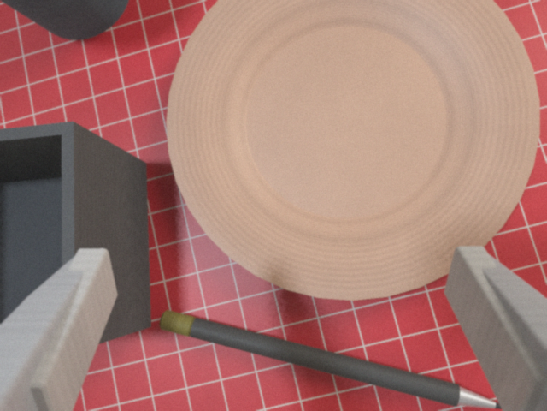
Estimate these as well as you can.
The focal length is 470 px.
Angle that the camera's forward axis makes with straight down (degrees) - 10 degrees
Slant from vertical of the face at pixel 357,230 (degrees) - 63 degrees
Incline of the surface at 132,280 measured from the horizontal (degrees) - 90 degrees
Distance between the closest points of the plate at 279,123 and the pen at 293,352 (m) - 0.023 meters
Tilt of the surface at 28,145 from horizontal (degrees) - 90 degrees
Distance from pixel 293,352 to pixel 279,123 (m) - 0.102 meters
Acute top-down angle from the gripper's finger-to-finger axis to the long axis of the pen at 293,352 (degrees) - 13 degrees
